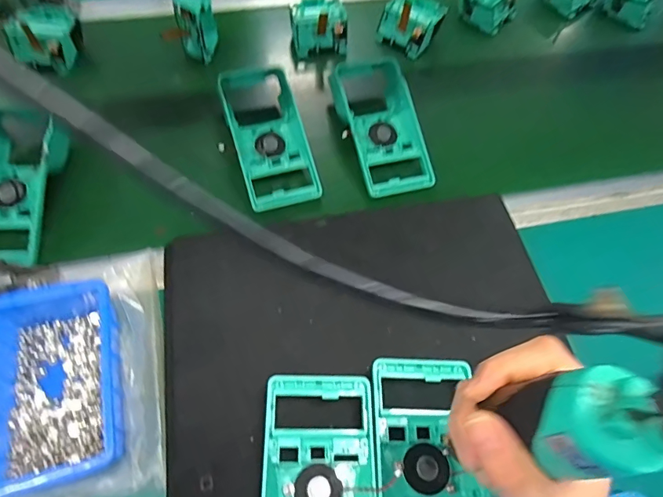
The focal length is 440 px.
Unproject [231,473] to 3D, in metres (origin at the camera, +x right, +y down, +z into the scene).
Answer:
(-0.076, 0.169, 0.327)

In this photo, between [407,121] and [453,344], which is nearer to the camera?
[453,344]

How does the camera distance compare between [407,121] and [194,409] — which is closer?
[194,409]

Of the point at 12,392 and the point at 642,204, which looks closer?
the point at 12,392

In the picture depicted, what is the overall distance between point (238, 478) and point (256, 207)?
0.261m

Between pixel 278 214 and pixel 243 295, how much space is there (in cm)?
12.0

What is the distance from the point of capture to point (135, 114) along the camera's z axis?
1.683 ft

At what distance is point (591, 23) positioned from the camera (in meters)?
0.719

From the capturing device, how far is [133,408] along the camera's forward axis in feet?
1.183

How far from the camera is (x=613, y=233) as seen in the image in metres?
0.496

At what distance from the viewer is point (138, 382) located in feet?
1.221

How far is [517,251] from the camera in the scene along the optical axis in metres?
0.440

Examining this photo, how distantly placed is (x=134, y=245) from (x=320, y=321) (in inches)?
8.31

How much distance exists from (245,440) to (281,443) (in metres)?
0.034

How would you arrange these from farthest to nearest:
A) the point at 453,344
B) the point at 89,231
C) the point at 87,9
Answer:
the point at 87,9
the point at 89,231
the point at 453,344

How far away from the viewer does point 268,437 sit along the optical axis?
0.320 m

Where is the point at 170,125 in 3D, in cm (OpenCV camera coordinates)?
(-18.8, -14.4, 50.6)

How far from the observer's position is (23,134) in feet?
1.732

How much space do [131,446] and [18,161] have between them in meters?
0.368

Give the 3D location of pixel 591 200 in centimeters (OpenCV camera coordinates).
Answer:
(30.3, -5.7, 51.8)

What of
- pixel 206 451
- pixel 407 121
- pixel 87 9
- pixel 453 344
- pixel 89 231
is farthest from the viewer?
pixel 87 9

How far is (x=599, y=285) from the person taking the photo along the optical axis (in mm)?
478

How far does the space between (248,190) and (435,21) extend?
37.2cm
